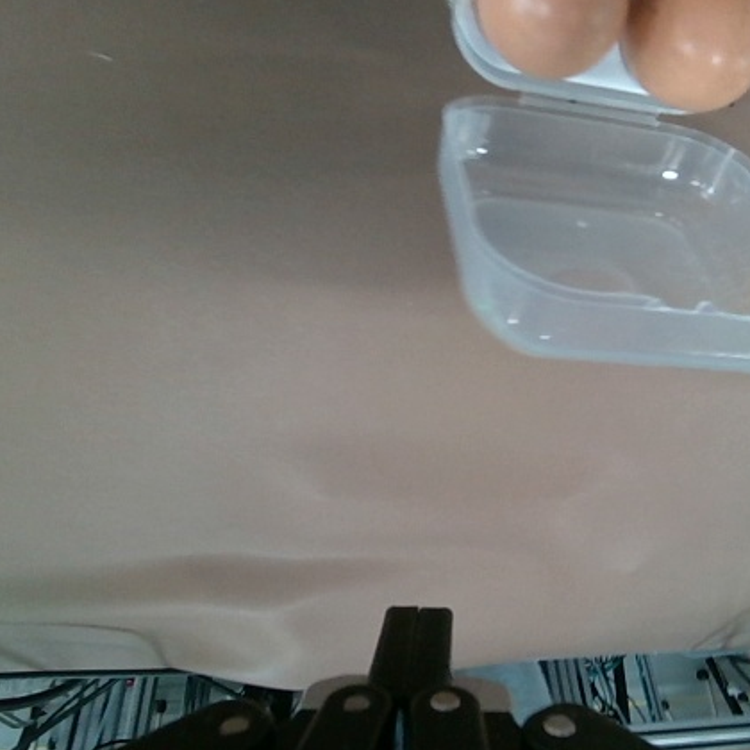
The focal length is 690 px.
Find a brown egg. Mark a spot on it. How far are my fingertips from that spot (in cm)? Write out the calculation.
Where the fingertips would meet: at (417, 648), depth ≈ 16.4 cm
Brown egg: at (549, 4), depth ≈ 18.5 cm
Ahead = object depth - fingertip depth = 18.5 - 16.4 = 2.1 cm
Right of the fingertips ≈ 3.4 cm
Down from the fingertips ≈ -16.5 cm
Straight-line distance = √(ahead² + right² + down²) = √(2.1² + 3.4² + (-16.5)²) = 17.0 cm
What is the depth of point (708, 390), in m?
0.409
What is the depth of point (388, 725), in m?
0.112
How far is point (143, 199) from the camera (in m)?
0.265
